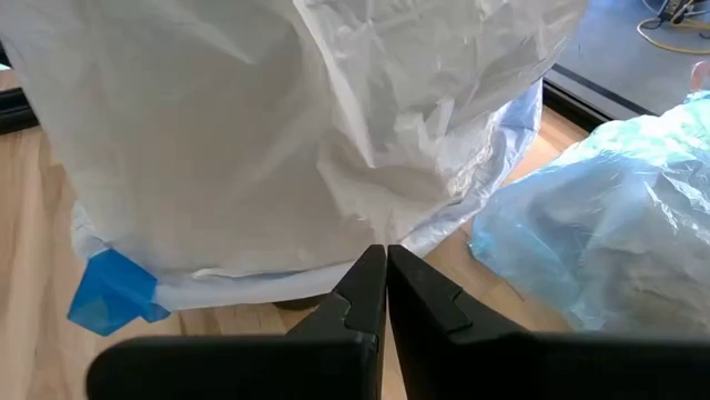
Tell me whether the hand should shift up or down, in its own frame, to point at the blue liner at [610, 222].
down
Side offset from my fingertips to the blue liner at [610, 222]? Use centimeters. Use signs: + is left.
-15.0
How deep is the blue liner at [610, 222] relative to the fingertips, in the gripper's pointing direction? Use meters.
0.108
